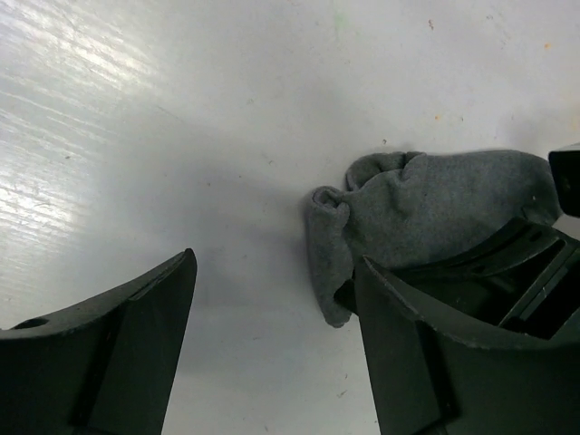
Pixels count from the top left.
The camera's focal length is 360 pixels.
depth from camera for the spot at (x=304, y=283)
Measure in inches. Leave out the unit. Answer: 8.8
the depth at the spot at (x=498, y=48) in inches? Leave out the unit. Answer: 9.4
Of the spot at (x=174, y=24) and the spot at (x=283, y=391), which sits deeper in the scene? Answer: spot at (x=283, y=391)
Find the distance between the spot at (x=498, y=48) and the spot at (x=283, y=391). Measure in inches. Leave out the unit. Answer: 10.8
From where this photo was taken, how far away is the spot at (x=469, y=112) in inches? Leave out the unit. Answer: 9.5
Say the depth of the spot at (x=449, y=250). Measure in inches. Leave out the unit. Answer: 9.7
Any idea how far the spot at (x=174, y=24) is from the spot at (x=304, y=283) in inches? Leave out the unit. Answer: 6.2
